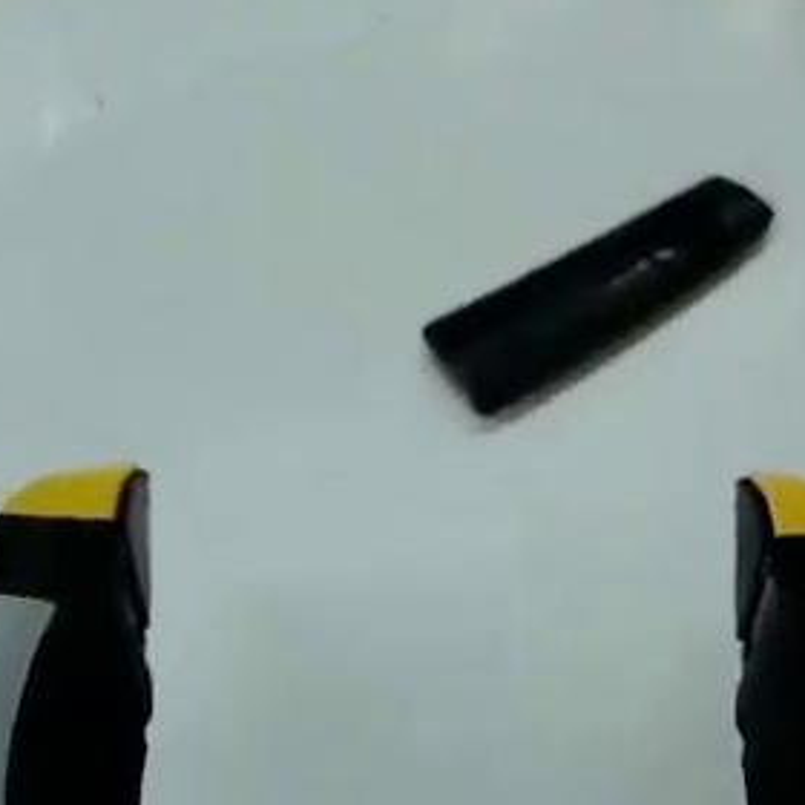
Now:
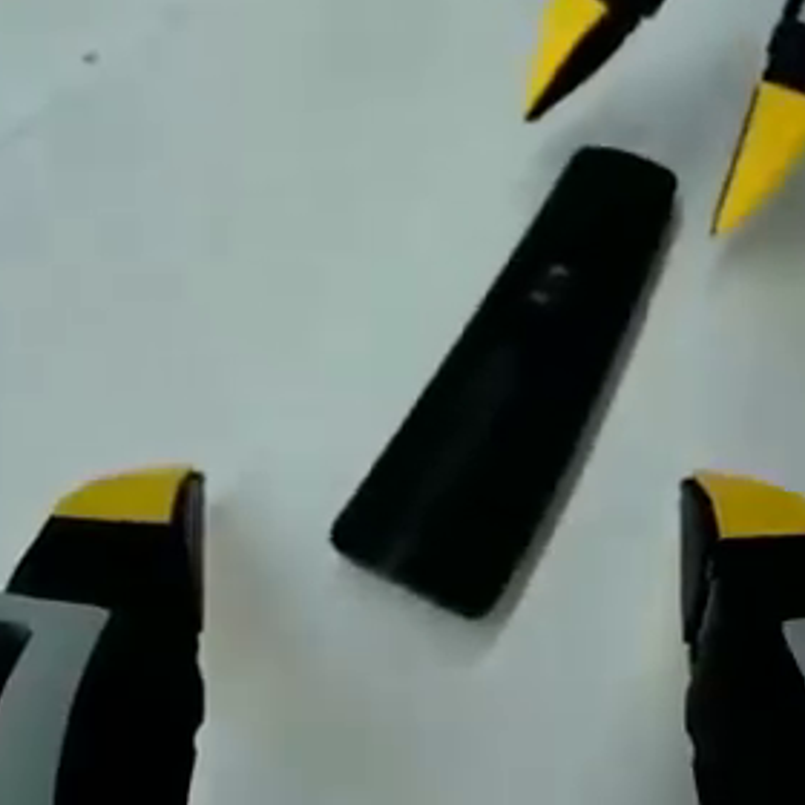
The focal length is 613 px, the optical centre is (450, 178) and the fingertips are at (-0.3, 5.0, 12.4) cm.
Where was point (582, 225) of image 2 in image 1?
[694, 223]
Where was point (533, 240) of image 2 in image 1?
[654, 222]
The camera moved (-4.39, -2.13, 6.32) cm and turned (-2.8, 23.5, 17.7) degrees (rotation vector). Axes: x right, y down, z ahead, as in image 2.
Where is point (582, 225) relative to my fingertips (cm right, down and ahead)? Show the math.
Same point in image 1: (694, 223)
Lens distortion: too large to triangulate
Depth ≈ 18.2 cm
Right of the camera = (x - centre x) × depth / focal length = (582 - 450) × 18.2 / 613 = 3.9 cm
Down from the camera = (y - centre y) × depth / focal length = (225 - 178) × 18.2 / 613 = 1.4 cm
From the fingertips = (right, down, depth) - fingertips = (3.9, 1.4, 18.2) - (-0.3, 5.0, 12.4) = (4.2, -3.6, 5.8) cm
Is that point where the fingertips would close? no
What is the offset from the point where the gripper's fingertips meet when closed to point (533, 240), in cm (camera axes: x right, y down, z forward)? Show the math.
Same point in image 1: (654, 222)
Lens distortion: small
Corrected for the turn = (654, 222) rotated by (2.8, -23.5, -17.7) degrees = (398, 168)
Disparity in x = 398 - 533 = -135 px
Pixels from centre = 398 - 450 = -52 px
Depth = (focal length × move right - pixels from centre × move ahead) / disparity = (613 × (-4.39) - (-52) × 6.32) / (-135) = (-2691.07 - (-328.64)) / (-135) = -2362.43 / (-135) = 17.5 cm
Right of the camera = (x - centre x) × depth / focal length = (533 - 450) × 17.5 / 613 = 2.4 cm
Down from the camera = (y - centre y) × depth / focal length = (240 - 178) × 17.5 / 613 = 1.8 cm
From the fingertips = (right, down, depth) - fingertips = (2.4, 1.8, 17.5) - (-0.3, 5.0, 12.4) = (2.7, -3.2, 5.1) cm
Is that point where the fingertips would close? no
